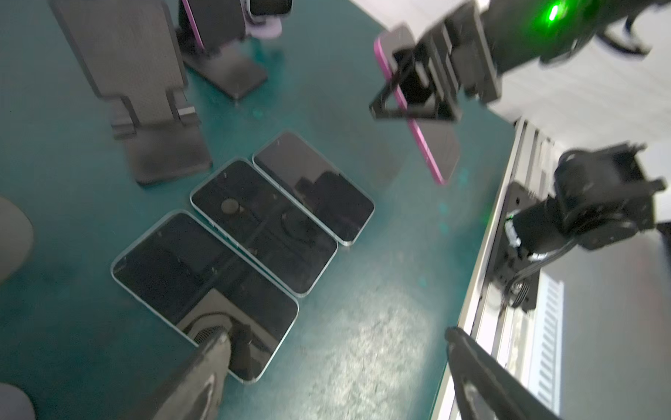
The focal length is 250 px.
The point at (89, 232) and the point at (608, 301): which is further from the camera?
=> The point at (608, 301) is further.
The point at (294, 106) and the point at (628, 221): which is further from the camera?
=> The point at (294, 106) is further.
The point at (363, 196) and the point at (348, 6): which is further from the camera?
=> The point at (348, 6) is further.
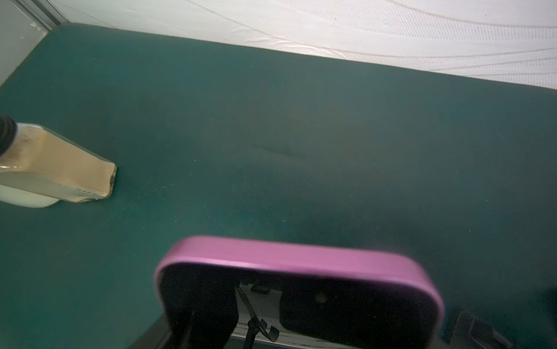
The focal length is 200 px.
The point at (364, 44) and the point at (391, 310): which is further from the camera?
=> The point at (364, 44) is further.
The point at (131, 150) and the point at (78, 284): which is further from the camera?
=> The point at (131, 150) is further.
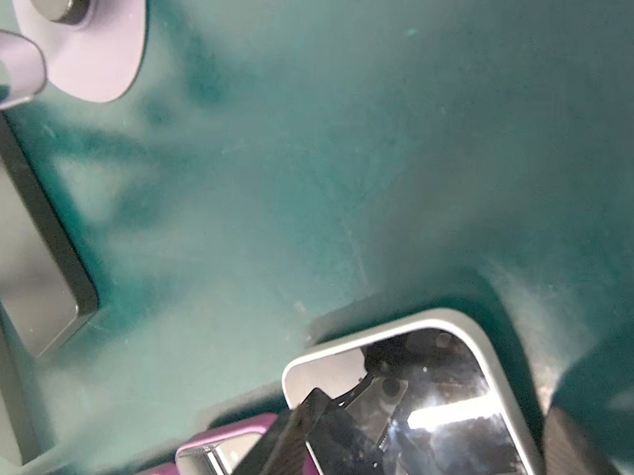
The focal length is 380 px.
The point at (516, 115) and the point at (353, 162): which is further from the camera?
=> The point at (353, 162) is further.
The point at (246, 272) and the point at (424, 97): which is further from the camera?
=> The point at (246, 272) is further.
